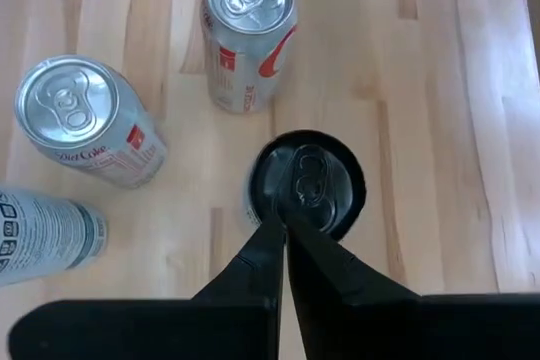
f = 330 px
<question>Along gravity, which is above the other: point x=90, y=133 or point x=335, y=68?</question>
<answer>It's point x=90, y=133.</answer>
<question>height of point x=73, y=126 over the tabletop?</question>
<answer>It's 4.7 inches up.</answer>
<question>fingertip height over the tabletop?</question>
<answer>The tips are 7.4 inches up.</answer>
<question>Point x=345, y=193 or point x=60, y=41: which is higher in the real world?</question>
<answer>Point x=345, y=193 is higher.</answer>
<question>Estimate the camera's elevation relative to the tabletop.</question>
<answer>The camera is at 11.7 inches.</answer>
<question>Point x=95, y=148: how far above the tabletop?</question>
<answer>It's 4.5 inches up.</answer>
